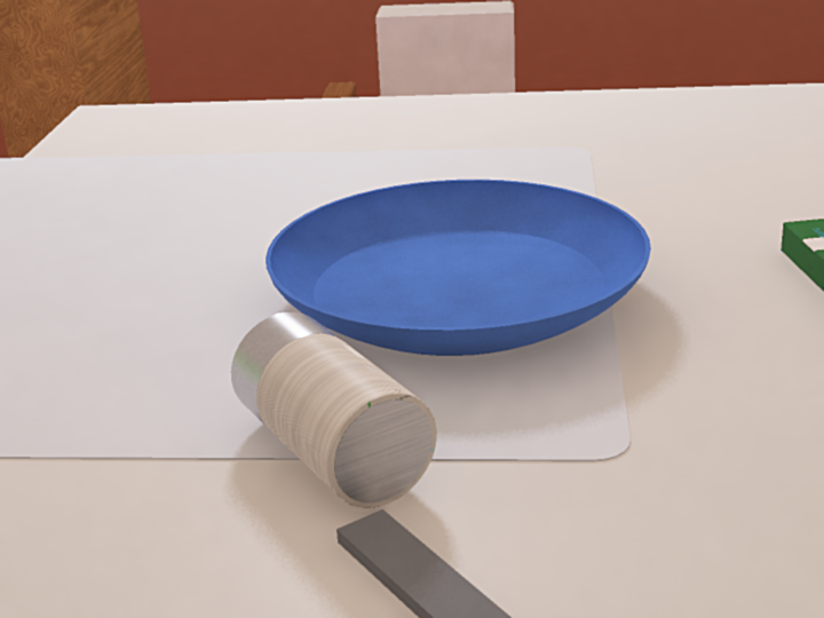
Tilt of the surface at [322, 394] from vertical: 56 deg
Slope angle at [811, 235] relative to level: 0 deg
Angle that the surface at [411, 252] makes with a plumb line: 90 deg
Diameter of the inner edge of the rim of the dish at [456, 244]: 0.132 m
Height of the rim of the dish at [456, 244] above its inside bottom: 0.016 m
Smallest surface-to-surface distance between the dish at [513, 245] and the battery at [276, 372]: 0.012 m
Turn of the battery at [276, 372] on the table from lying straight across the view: 58 deg
